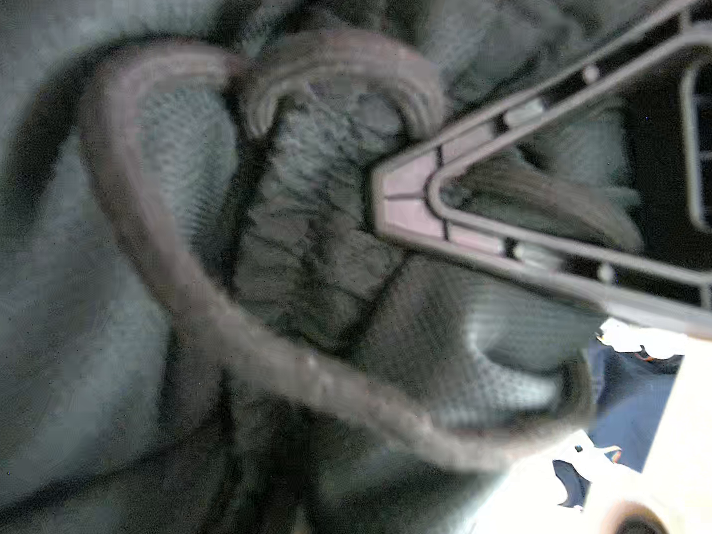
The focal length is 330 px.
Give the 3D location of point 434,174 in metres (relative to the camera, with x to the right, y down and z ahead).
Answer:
(0.015, -0.017, 0.064)

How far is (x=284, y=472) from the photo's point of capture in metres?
0.074

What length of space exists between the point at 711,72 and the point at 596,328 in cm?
4.8

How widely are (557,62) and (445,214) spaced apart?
31mm

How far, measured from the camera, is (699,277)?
2.39 inches

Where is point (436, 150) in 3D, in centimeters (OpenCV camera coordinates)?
(1.5, -2.1, 6.4)

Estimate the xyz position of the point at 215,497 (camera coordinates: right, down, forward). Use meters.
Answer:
(-0.029, 0.044, 0.070)

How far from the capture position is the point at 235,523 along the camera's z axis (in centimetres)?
6.9

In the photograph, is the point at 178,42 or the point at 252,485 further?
the point at 252,485

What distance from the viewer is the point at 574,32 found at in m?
0.057

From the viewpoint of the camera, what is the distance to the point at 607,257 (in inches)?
2.48

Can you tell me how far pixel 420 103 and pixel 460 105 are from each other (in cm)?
1.1

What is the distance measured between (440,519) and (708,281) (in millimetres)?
65

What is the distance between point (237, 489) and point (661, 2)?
0.115 meters

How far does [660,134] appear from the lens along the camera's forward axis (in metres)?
0.060

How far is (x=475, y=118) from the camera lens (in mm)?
61

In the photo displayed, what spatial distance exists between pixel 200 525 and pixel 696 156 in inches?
4.47

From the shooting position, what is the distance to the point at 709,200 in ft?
0.203

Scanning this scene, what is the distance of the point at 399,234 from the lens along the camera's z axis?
0.065m

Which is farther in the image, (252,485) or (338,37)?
(252,485)
